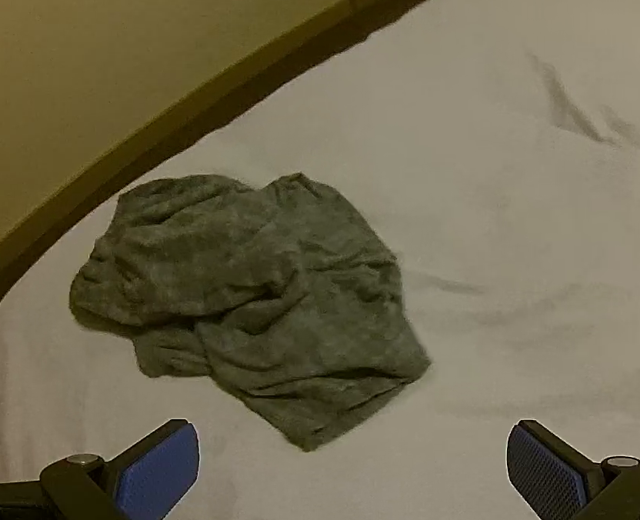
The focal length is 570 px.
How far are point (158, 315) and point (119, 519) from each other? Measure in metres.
0.364 metres
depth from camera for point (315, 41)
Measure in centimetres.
193.9 centimetres
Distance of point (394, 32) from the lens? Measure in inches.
28.4 inches
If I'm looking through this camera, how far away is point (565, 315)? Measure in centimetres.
43.6 centimetres
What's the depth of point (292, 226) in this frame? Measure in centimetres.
47.6 centimetres
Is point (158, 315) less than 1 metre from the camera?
Yes
